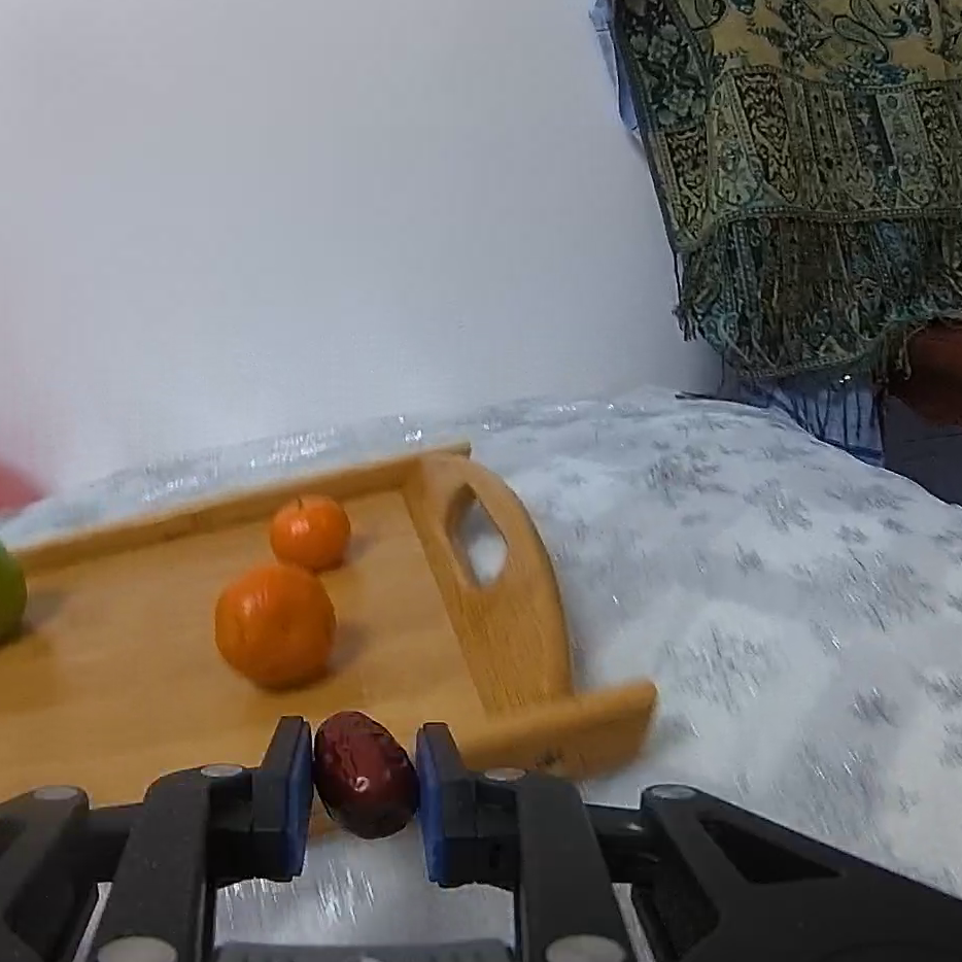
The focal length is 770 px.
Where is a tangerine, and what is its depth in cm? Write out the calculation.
Pixel: (273, 617)
Endpoints: (275, 563), (275, 689)
Apparent size = 689 - 563 = 126 px
Real size ≈ 4.3 cm
Distance from the camera = focal length · real size / apparent size = 770 · 4.3 / 126 = 26.3 cm
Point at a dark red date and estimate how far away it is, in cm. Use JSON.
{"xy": [365, 776], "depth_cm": 12.2}
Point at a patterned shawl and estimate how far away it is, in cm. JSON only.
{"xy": [857, 143], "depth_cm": 54.8}
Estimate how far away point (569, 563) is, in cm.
32.7
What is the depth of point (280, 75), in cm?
63.0
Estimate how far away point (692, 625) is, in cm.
26.4
